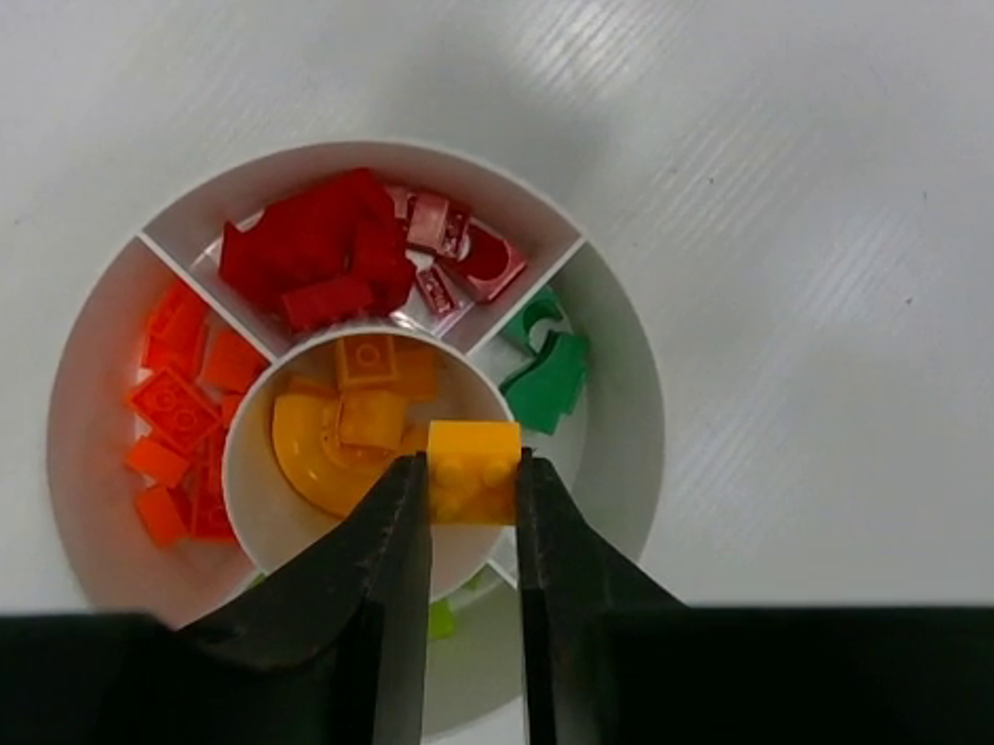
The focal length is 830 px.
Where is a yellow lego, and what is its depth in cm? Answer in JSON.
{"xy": [473, 471], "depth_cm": 14.2}
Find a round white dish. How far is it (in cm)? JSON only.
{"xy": [629, 429], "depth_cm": 23.1}
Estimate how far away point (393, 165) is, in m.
0.21
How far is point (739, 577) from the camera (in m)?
0.32
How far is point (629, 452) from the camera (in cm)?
23.0
